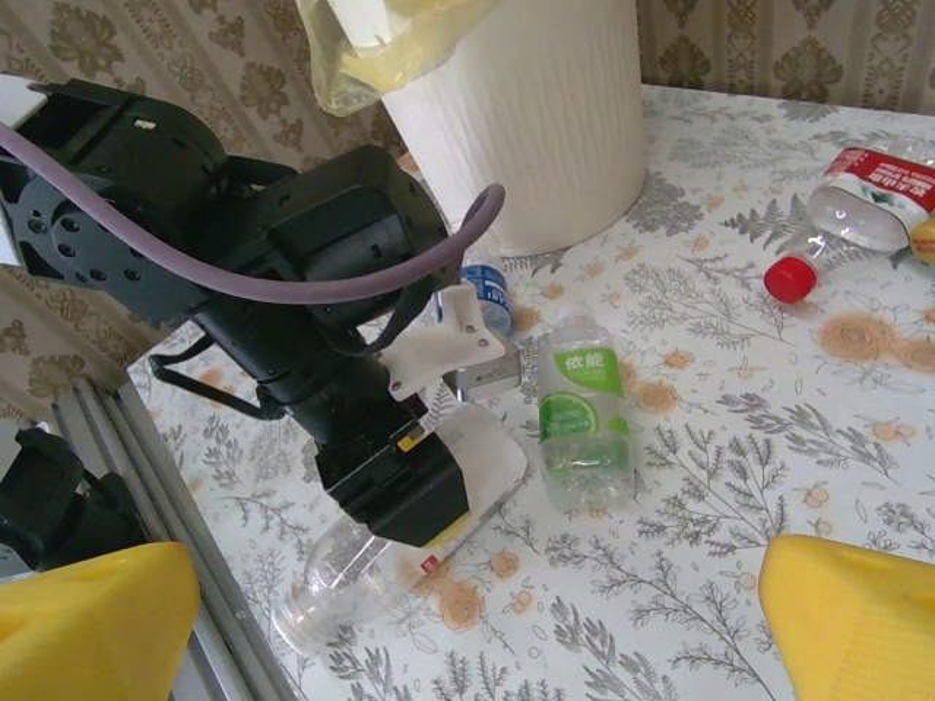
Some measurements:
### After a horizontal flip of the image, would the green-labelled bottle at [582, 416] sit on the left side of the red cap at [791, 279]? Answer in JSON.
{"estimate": "no"}

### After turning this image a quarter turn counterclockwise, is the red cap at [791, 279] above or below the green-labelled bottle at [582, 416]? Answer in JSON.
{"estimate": "above"}

